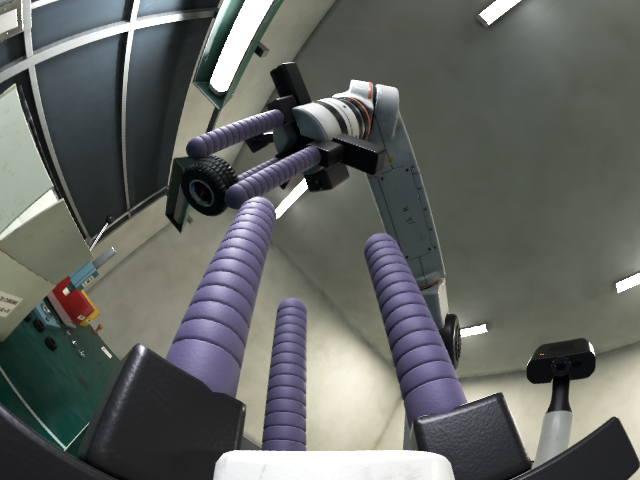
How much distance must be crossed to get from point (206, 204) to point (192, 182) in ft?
0.06

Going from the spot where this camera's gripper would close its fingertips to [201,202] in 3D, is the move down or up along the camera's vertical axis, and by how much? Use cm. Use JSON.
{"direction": "up", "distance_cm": 3.5}

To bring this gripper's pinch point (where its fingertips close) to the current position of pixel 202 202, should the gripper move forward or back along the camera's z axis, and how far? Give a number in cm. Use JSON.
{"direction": "forward", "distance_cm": 4.6}

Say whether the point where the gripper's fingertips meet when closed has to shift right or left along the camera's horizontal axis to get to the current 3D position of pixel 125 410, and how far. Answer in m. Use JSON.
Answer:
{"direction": "left", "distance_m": 0.023}

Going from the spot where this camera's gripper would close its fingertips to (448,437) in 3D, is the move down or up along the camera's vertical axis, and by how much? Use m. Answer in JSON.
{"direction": "down", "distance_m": 0.037}

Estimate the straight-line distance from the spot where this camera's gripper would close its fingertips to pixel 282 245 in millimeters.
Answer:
2954

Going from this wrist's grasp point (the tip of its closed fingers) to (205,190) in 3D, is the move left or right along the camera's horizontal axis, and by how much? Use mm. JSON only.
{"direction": "left", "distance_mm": 76}

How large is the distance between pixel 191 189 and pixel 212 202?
20 mm

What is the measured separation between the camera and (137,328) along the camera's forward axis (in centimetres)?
201.9

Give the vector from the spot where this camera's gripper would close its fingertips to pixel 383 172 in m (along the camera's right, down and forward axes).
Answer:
(0.087, -0.095, 0.201)

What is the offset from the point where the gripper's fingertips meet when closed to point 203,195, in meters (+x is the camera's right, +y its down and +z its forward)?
(-0.079, -0.040, 0.044)

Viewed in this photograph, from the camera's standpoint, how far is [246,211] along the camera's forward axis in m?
0.10

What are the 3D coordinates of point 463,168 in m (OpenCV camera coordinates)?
(0.896, -0.446, 1.517)

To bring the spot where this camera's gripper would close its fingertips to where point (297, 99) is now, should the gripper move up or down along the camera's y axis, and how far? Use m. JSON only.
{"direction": "up", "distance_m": 0.139}

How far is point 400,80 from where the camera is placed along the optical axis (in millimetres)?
1398

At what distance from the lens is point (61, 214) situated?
22.2cm

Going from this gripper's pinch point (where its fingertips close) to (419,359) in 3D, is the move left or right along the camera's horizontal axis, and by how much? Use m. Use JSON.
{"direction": "right", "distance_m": 0.032}

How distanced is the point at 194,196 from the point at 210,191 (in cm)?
1.7

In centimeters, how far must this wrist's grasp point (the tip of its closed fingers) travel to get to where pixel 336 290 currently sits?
294.7

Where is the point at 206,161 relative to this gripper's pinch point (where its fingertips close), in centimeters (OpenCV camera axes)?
(-7.4, -6.2, 3.3)
